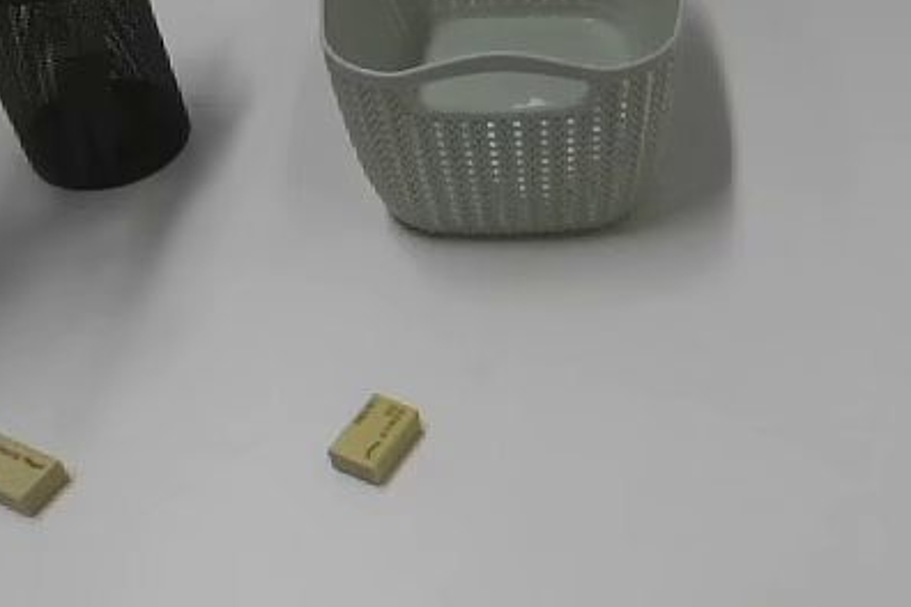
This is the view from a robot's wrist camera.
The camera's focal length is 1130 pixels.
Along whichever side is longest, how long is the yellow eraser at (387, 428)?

3.2 cm

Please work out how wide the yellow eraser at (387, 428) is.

2.2 cm

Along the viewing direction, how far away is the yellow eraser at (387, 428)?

41.3 cm

